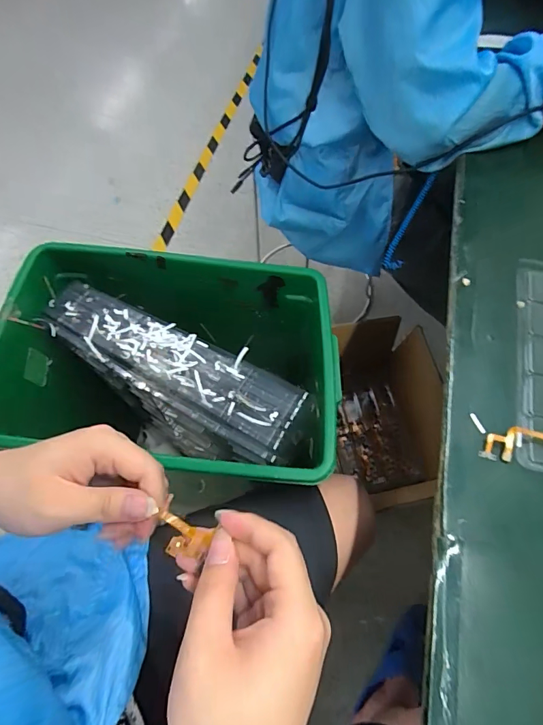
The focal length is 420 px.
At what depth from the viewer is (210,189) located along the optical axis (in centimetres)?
157.7

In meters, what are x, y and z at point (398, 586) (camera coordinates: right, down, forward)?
(0.286, 0.495, 0.923)

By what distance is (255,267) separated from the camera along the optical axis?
23.91 inches

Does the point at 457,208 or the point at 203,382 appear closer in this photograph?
the point at 457,208

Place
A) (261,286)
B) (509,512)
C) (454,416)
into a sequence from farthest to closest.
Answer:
(261,286) → (454,416) → (509,512)

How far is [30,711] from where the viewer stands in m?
0.263

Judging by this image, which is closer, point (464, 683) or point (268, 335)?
point (464, 683)

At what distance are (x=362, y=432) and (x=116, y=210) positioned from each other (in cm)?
127.5

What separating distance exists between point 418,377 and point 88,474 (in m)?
0.779

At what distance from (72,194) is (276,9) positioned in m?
1.370

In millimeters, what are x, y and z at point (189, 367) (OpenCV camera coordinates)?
(-109, 5, 581)

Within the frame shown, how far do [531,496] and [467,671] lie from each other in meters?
0.131

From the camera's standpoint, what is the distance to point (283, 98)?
2.114 ft

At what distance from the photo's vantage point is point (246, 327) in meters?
0.736

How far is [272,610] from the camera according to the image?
20.7 cm

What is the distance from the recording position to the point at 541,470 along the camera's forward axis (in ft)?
1.069

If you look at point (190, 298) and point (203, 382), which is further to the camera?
point (190, 298)

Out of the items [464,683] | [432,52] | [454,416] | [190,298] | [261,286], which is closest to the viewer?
[464,683]

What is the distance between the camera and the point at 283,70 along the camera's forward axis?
625 millimetres

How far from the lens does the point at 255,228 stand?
56.41 inches

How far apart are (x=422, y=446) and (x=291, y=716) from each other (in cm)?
78.3

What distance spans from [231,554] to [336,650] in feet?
2.781

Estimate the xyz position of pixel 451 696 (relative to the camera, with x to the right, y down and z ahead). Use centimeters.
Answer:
(11.9, 21.7, 27.2)
